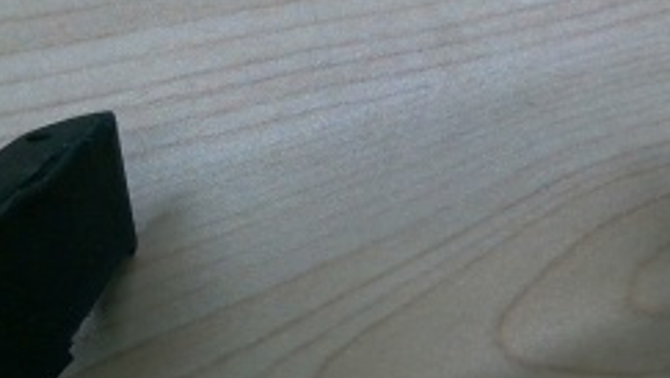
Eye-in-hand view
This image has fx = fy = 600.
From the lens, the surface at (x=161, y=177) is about 10.3cm away.
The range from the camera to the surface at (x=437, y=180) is 10.0cm.
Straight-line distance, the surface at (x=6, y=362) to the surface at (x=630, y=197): 9.0cm.
